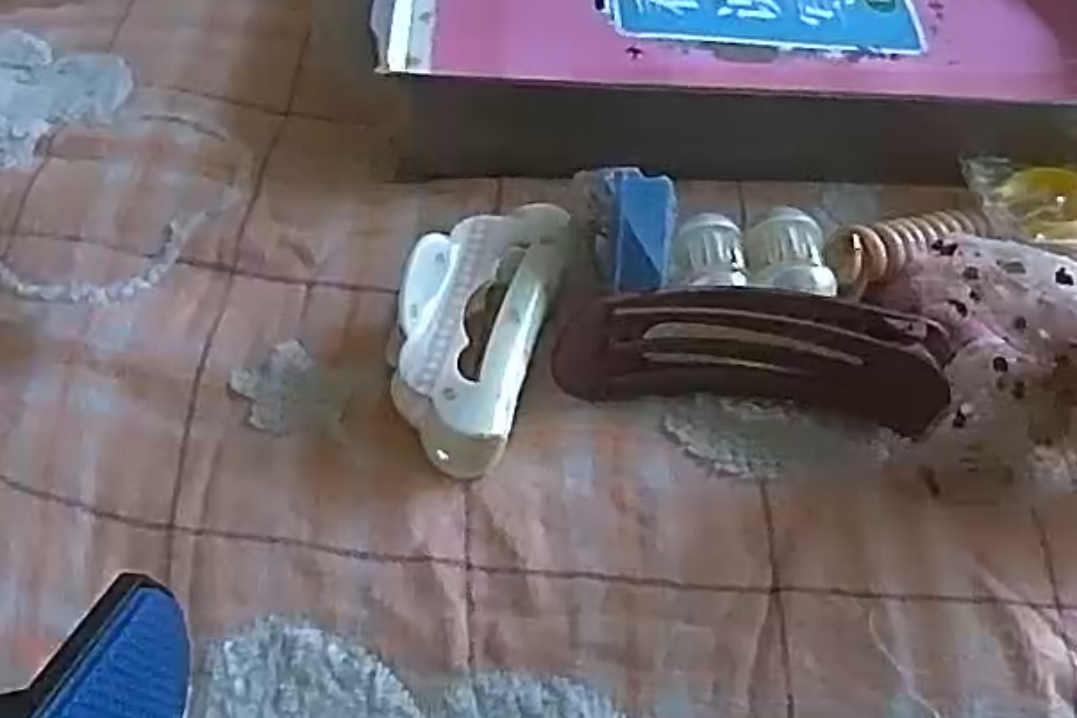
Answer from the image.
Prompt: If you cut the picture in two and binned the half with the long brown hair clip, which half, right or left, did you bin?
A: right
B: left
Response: A

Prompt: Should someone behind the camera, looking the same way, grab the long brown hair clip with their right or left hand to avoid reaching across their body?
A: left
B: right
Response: B

